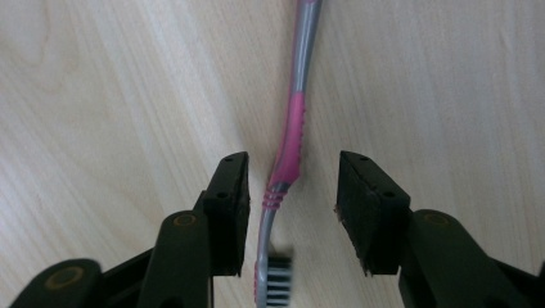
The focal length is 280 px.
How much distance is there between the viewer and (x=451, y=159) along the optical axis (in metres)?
0.120

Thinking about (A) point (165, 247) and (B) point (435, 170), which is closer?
(A) point (165, 247)

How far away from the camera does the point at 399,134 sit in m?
0.118

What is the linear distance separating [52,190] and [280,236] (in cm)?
11.0

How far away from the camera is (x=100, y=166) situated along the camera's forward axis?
0.414 ft

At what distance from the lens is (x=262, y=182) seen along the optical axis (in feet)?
0.414

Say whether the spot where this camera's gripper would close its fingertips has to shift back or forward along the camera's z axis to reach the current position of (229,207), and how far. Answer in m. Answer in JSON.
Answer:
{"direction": "back", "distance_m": 0.041}

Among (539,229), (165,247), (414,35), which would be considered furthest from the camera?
(539,229)

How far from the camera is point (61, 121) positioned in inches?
4.75

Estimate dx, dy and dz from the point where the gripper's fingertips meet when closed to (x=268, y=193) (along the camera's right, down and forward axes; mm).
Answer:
(-12, 10, 11)

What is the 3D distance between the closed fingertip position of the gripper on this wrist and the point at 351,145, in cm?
2.8

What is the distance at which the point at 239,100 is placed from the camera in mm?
116

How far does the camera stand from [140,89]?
0.116 metres

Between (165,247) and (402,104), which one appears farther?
(402,104)

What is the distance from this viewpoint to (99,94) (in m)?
0.117

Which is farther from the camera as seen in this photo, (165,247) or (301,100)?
(301,100)

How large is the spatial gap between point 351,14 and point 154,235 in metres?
0.131

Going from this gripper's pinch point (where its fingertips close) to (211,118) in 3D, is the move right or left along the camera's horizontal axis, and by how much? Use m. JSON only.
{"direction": "left", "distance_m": 0.035}

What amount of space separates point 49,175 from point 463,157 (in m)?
0.186

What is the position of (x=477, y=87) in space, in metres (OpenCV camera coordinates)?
(0.083, -0.027, 0.112)

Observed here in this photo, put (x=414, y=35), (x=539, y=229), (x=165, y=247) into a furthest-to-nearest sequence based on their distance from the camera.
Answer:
(x=539, y=229) > (x=414, y=35) > (x=165, y=247)

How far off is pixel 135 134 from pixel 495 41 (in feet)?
0.494

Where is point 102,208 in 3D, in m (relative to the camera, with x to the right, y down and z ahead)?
(-0.081, 0.026, 0.132)

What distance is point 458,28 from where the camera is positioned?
106 mm

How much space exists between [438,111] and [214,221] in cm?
10.1

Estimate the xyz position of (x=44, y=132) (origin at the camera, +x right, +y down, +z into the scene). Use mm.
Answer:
(-101, -9, 122)

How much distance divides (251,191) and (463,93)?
0.098 meters
